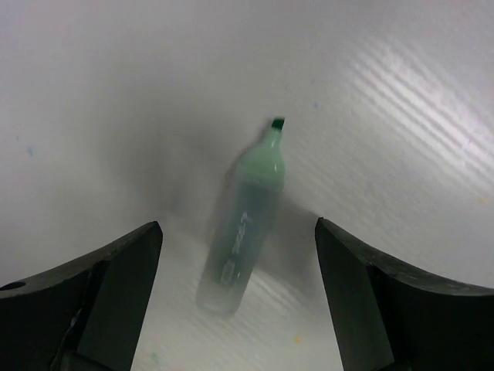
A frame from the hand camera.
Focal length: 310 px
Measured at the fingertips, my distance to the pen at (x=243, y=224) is 0.007 metres.
